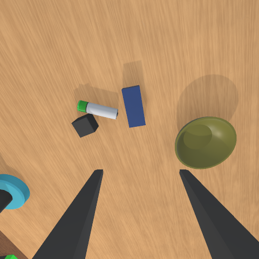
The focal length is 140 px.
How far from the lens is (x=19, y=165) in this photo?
11.80 inches

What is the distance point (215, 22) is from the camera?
0.623 feet

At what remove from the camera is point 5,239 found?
4.771 feet

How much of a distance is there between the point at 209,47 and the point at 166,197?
30.3 cm

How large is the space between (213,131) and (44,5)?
323 millimetres

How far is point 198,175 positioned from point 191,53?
0.767ft

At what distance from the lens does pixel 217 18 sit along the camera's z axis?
0.19 m

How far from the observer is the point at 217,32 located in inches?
7.64

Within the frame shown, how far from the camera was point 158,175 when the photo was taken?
295 millimetres

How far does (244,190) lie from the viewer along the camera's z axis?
0.991 feet

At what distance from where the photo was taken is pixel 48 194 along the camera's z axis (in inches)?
13.00

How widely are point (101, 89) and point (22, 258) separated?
236.6 cm

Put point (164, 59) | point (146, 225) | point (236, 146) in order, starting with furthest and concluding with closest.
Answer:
point (146, 225)
point (236, 146)
point (164, 59)

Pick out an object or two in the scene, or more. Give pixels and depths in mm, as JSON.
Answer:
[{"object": "bowl", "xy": [205, 142], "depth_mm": 256}, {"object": "battery", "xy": [97, 109], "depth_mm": 226}, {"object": "block", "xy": [134, 105], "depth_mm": 219}]

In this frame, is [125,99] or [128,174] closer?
[125,99]

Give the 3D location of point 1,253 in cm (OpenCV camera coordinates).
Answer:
(-143.9, 139.3, 155.8)

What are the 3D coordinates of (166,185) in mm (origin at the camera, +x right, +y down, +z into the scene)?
(81, 124, 305)

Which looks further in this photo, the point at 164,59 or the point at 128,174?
the point at 128,174
